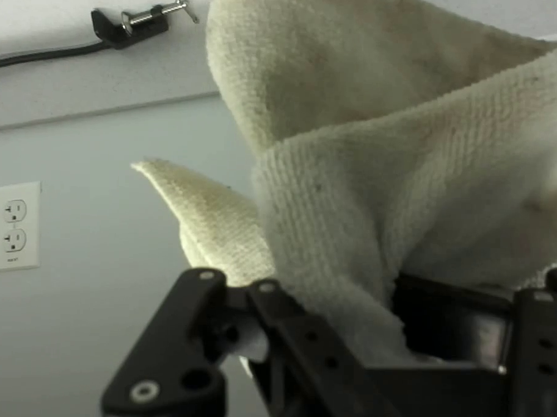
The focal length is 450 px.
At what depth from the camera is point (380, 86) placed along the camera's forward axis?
0.15 metres

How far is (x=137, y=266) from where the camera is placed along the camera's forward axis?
21.98 inches

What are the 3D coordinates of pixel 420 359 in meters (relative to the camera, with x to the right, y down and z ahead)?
(0.035, 0.037, 0.111)

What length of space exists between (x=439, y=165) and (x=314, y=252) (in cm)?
4.3

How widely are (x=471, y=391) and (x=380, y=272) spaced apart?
5.0cm

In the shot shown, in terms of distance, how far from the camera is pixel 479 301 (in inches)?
4.64

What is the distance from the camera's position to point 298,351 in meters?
0.09

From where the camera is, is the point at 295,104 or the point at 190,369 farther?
the point at 295,104

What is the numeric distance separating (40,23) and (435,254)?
585 mm

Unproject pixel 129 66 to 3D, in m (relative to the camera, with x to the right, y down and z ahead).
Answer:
(-0.196, -0.189, 0.586)

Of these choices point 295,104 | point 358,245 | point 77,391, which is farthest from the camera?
point 77,391

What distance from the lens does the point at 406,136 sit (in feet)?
0.42

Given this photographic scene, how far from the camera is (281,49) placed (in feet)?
0.46

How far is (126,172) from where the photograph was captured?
0.58 metres

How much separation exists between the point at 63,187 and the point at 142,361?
556 millimetres

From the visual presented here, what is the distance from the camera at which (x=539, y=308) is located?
0.355 ft

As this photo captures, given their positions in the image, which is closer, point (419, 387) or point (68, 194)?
point (419, 387)

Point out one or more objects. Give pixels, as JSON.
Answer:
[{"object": "cloth", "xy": [364, 143]}]
